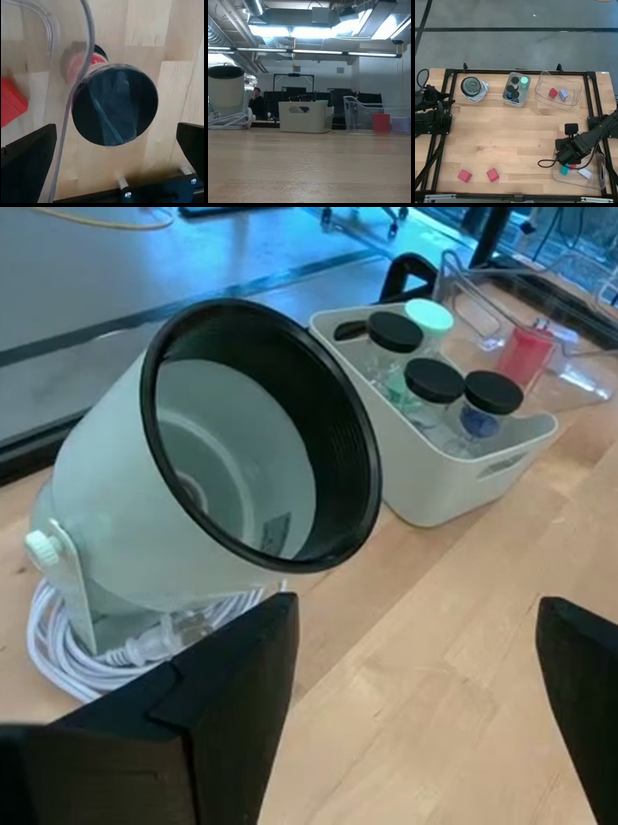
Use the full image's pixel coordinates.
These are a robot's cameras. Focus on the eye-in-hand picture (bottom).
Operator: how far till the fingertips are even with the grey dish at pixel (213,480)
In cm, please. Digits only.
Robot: 18.8
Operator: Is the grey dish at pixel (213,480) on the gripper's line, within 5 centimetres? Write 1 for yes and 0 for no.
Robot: 0
